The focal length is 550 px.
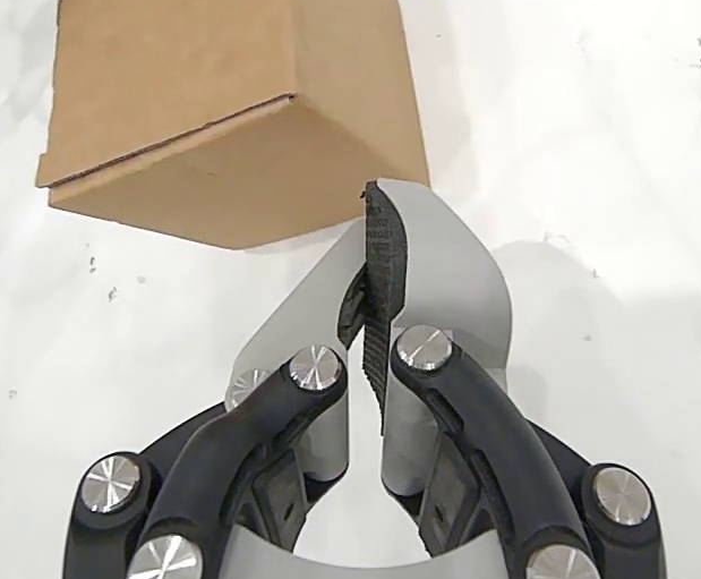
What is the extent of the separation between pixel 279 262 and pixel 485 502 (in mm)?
140

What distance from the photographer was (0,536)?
0.254 metres

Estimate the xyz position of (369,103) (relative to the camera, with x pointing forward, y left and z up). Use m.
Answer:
(0.140, -0.001, 0.048)

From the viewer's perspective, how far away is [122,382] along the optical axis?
230mm

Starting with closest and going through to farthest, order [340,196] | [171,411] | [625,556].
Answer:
[625,556]
[340,196]
[171,411]

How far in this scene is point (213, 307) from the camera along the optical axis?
0.213 m

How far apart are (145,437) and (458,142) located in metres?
0.160

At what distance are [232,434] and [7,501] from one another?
0.765 feet

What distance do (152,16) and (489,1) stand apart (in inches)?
4.27

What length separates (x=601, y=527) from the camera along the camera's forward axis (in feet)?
0.237

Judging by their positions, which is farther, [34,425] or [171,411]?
[34,425]

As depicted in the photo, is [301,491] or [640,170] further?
[640,170]

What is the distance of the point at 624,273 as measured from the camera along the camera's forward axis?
14.5cm

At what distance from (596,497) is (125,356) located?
202 mm

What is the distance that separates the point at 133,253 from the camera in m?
0.238

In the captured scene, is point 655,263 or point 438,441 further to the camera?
point 655,263

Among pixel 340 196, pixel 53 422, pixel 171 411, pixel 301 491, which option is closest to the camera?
pixel 301 491

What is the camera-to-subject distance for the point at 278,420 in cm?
8.3

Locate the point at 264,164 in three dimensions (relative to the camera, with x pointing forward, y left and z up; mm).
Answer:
(135, 25, 30)

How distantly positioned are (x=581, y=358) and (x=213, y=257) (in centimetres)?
13.9

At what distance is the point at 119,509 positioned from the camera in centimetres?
7.6

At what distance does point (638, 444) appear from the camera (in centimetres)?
14.0

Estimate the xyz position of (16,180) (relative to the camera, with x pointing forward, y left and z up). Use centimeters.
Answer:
(28.7, 18.1, 5.5)
